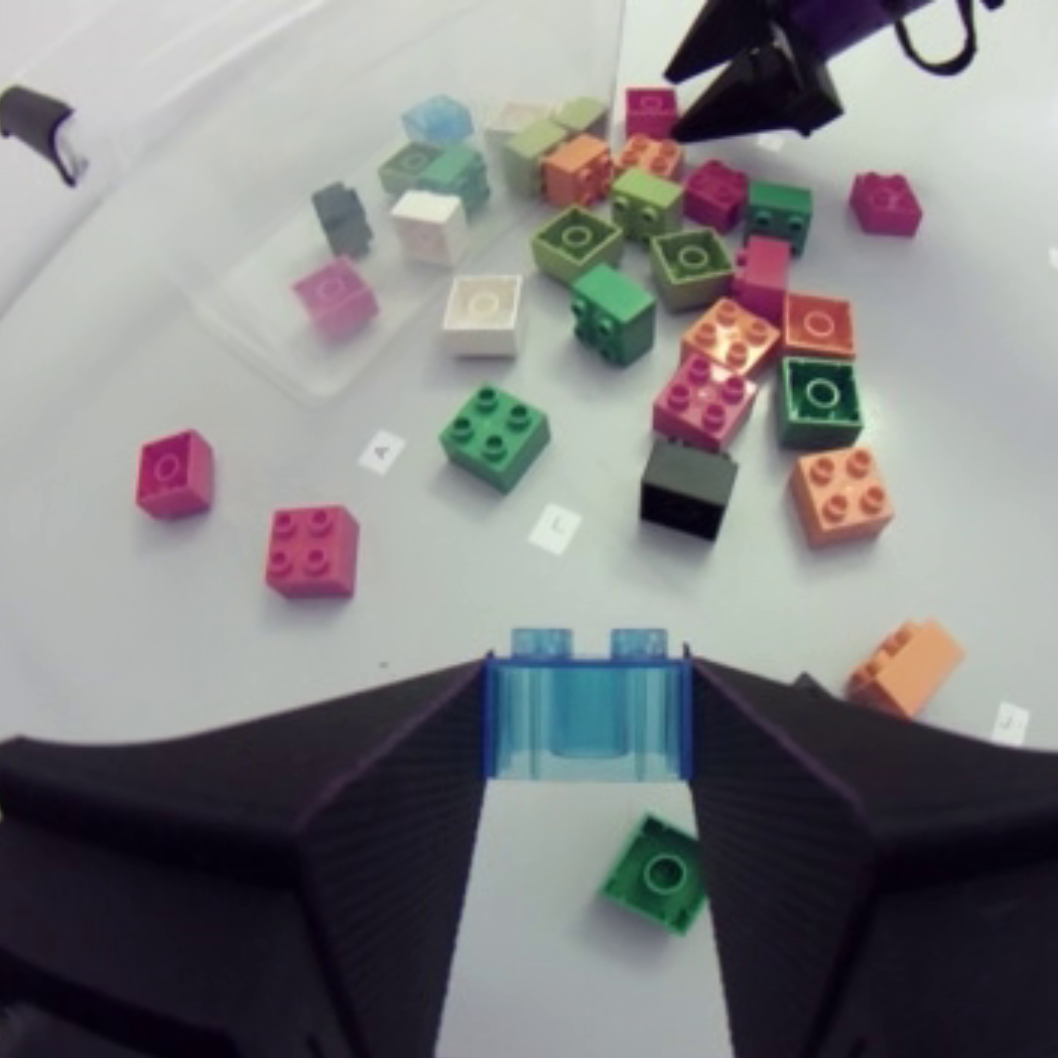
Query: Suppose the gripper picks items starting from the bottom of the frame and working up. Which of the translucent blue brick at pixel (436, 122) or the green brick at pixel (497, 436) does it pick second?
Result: the translucent blue brick
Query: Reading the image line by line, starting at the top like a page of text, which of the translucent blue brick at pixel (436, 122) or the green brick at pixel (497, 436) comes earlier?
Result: the translucent blue brick
